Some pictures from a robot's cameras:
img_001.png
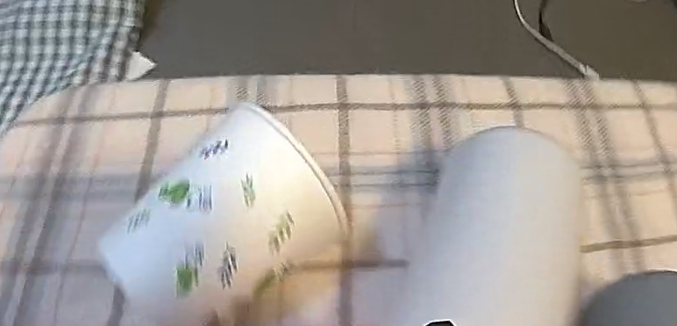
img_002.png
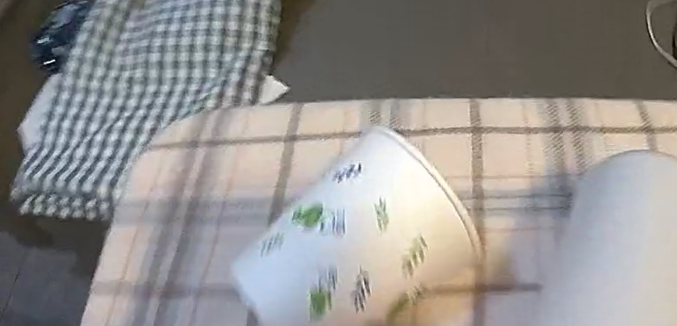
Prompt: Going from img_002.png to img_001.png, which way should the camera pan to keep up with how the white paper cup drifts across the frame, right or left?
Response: Left.

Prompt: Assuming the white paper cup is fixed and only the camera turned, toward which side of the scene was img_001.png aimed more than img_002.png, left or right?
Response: Right.

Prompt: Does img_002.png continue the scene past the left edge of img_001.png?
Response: Yes.

